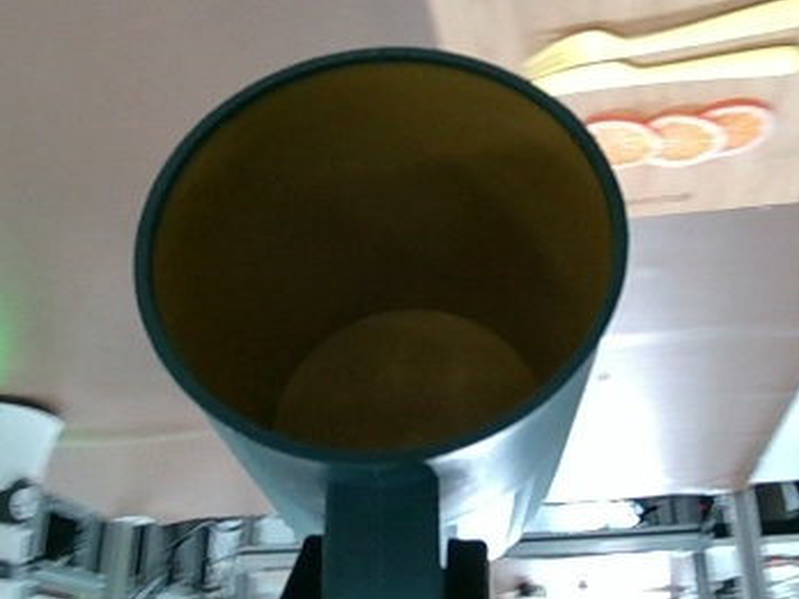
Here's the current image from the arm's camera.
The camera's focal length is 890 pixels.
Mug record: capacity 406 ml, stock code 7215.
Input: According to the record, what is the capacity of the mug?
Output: 406 ml
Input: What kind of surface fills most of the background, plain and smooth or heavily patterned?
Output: Plain and smooth
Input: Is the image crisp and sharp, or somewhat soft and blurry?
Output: Somewhat soft and blurry
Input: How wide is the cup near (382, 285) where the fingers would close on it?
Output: The estimated width of the cup near (382, 285) is 0.066 meters.
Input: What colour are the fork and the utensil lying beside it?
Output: They are pale yellow.
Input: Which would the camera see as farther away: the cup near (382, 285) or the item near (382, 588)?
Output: Of the two, the cup near (382, 285) and the item near (382, 588), the farther is the cup.
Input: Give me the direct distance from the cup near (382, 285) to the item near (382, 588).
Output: A straight line from the cup near (382, 285) to the item near (382, 588) would be 0.086 meters long.
